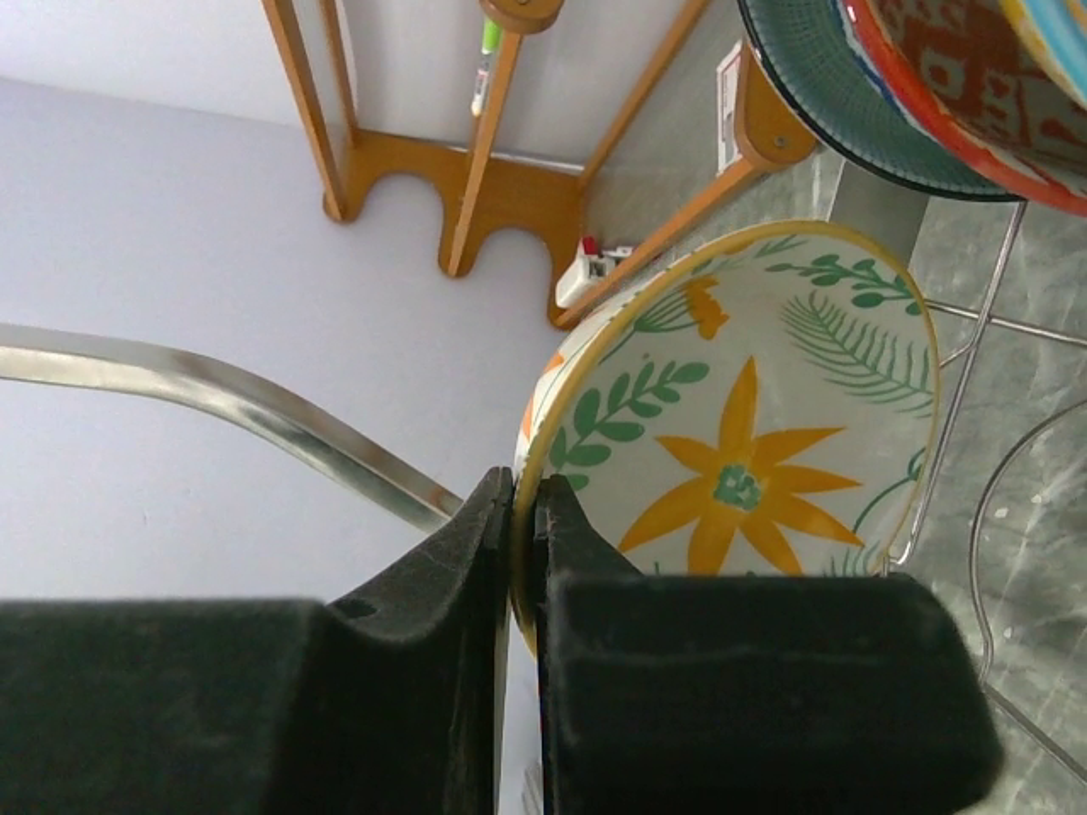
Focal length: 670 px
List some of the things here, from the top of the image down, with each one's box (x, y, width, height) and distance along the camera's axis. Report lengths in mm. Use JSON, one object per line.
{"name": "red patterned bowl", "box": [829, 0, 258, 216], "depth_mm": 126}
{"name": "wooden rack", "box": [263, 0, 552, 329], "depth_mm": 551}
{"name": "teal bowl", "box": [739, 0, 278, 202], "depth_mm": 122}
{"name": "green marker", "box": [470, 19, 31, 98], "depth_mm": 487}
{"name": "metal wire dish rack", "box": [661, 151, 426, 664], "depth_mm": 213}
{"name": "metal wire dish rack", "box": [0, 165, 1087, 633], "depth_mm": 188}
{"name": "curved metal faucet", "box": [0, 324, 462, 209], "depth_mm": 179}

